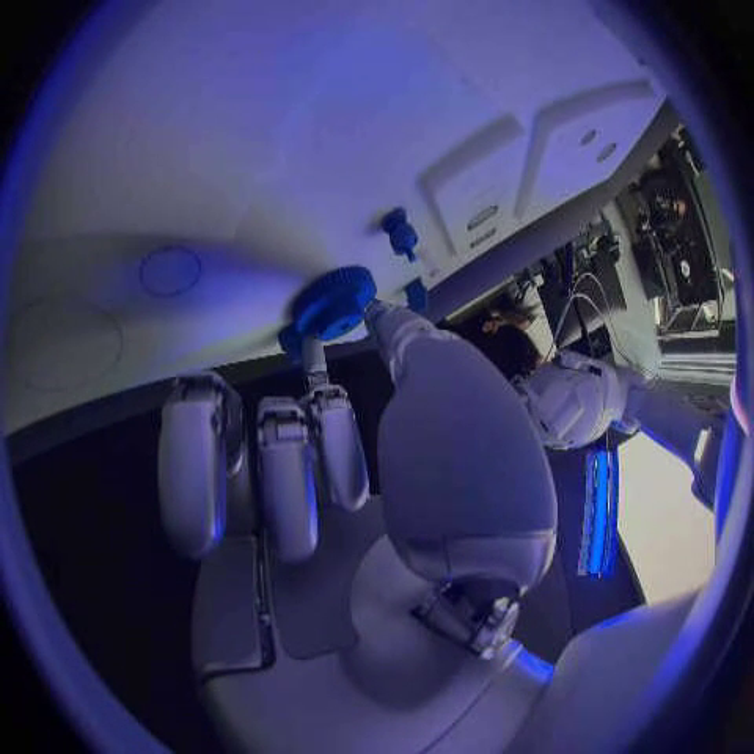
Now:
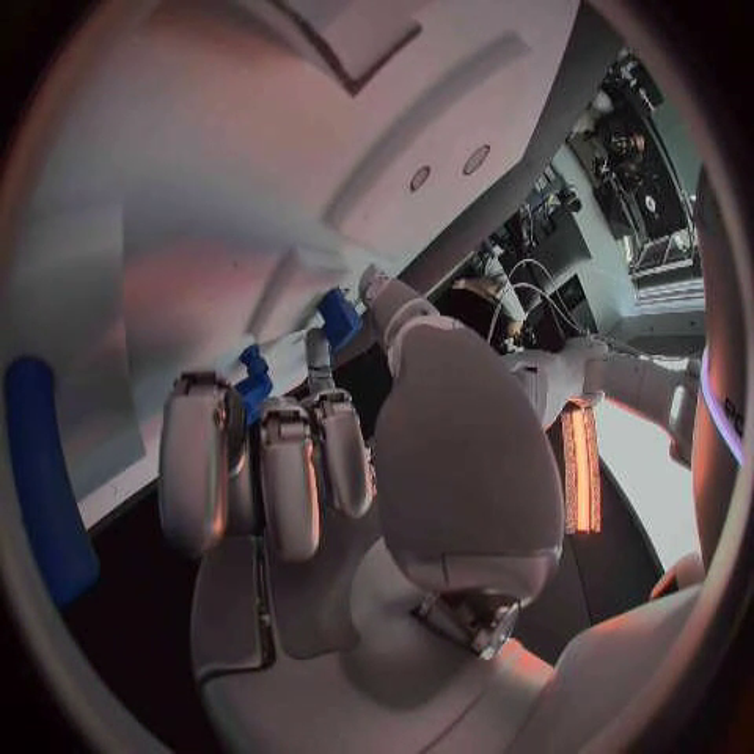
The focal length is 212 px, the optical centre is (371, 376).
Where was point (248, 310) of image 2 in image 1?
[451, 147]
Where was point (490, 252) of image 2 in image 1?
[531, 280]
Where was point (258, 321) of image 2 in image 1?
[448, 170]
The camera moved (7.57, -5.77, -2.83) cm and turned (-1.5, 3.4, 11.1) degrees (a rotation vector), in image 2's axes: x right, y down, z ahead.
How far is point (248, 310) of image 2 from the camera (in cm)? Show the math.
Same point in image 1: (451, 147)
Lens distortion: too large to triangulate
Depth by eye: about 9.4 cm
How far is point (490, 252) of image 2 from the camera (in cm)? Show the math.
Same point in image 1: (531, 280)
Lens distortion: too large to triangulate
Depth by eye: about 102.6 cm
